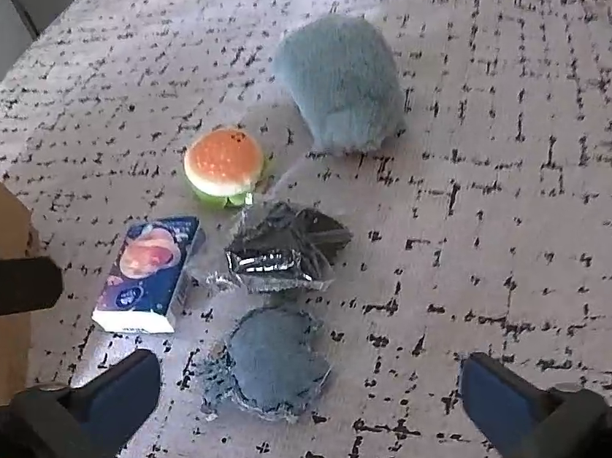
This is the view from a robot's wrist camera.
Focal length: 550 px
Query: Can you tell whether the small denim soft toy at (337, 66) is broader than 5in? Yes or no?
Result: no
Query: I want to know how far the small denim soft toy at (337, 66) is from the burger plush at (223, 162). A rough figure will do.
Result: 4in
